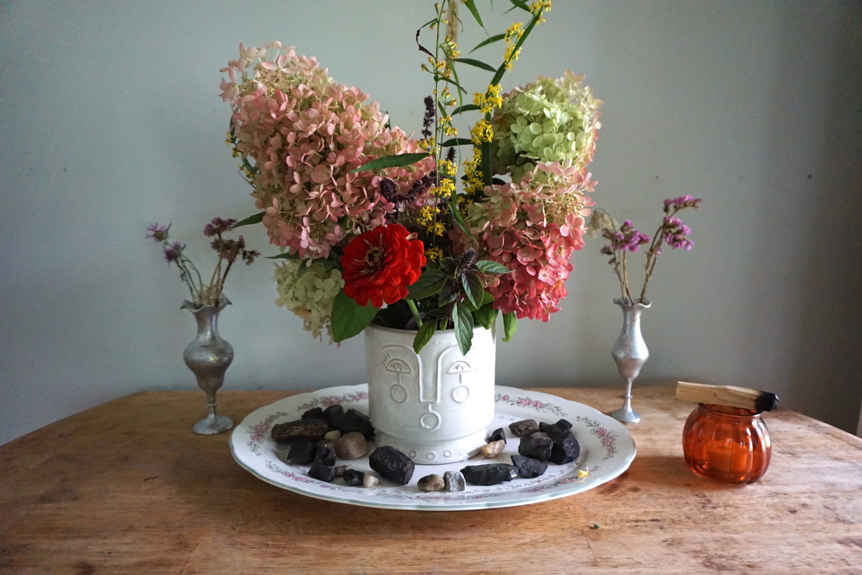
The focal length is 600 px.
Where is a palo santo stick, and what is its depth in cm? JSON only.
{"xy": [727, 395], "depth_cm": 54.8}
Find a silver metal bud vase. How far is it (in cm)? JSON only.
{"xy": [208, 361], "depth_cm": 66.1}
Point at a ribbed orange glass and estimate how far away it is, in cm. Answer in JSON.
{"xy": [727, 443], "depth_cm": 55.7}
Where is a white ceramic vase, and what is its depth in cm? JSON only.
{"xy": [431, 392], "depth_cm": 56.9}
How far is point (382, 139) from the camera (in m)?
0.513
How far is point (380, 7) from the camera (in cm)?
75.4
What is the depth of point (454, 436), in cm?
58.7
